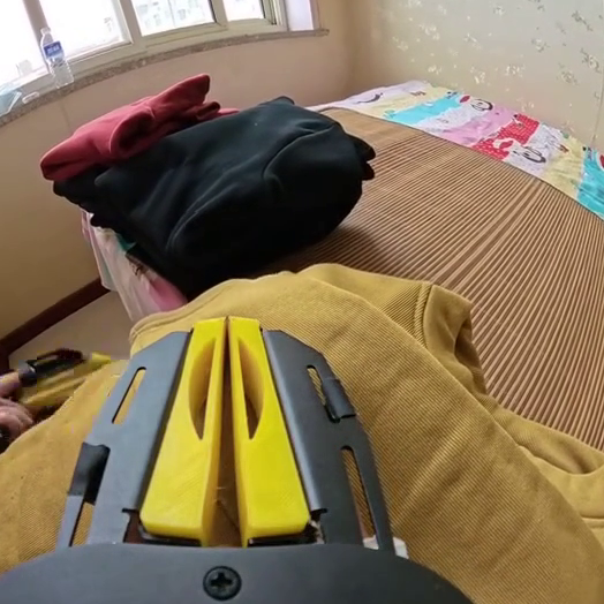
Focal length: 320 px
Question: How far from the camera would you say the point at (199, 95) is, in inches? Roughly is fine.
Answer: Approx. 19 inches.

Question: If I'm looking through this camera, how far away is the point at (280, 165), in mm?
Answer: Approx. 386 millimetres.

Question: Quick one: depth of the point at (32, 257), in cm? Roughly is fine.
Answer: Approx. 108 centimetres.

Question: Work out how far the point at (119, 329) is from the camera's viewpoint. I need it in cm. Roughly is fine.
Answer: Approx. 127 centimetres.

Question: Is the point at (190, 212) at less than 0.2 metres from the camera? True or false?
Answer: False.

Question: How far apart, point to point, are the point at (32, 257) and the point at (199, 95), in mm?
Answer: Approx. 1165 millimetres.

